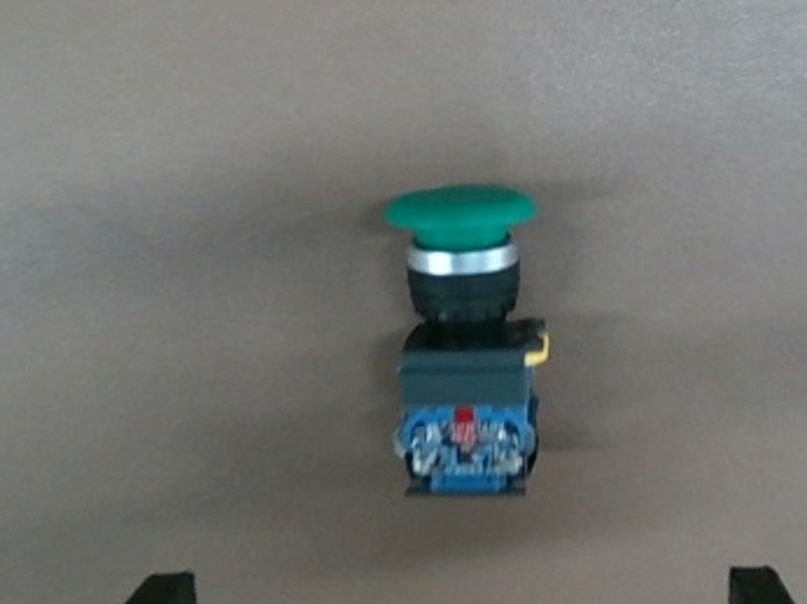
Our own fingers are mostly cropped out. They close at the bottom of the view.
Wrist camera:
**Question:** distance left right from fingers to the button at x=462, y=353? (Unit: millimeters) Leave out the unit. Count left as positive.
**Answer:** 3

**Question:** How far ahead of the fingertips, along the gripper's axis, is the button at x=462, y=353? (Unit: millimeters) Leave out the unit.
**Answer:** 62

